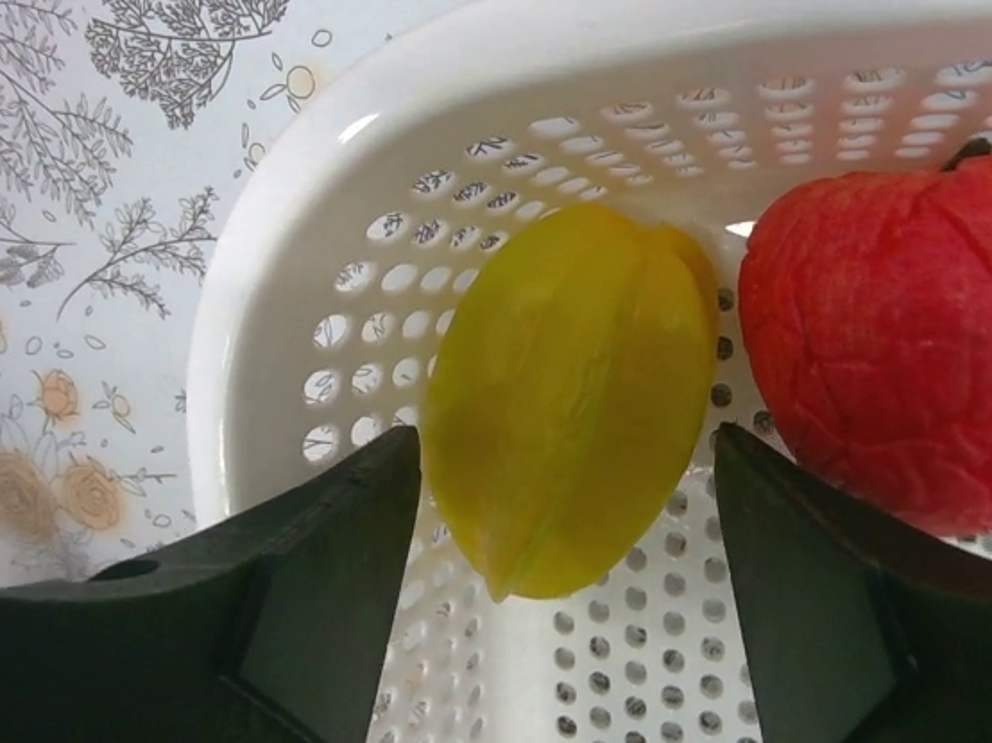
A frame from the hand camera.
To grab the yellow star fruit at (564,380) from the side while staying clear of the red fruit at (940,335), approach from its right or left side, camera's view?
Options: right | left
left
Setting something down next to the red fruit at (940,335) but not between the yellow star fruit at (564,380) and the red fruit at (940,335), which side of the red fruit at (940,335) should it go, left or right?
Options: right | left
right
